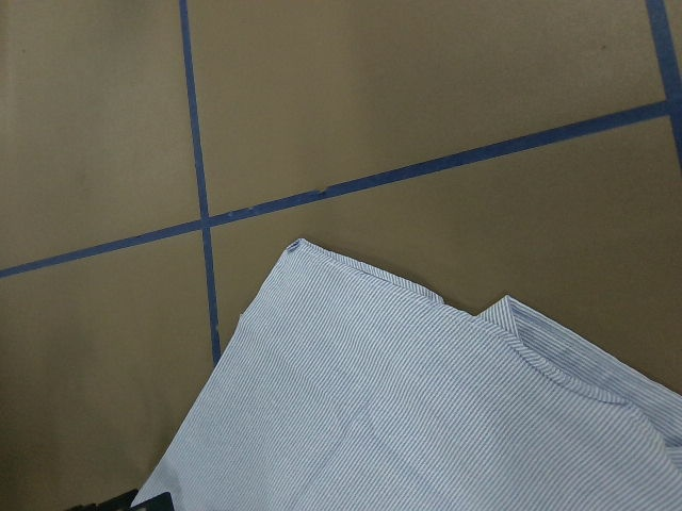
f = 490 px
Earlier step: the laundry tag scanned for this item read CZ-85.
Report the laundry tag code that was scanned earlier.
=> The scanned laundry tag code was CZ-85.
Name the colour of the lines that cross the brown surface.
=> The lines are dark blue.
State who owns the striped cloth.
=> I can't tell who owns the striped cloth from the photo.
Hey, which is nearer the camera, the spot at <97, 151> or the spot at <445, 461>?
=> spot at <445, 461>
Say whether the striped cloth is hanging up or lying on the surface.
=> The striped cloth is lying on the surface.
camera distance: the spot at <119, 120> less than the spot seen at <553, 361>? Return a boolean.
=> False
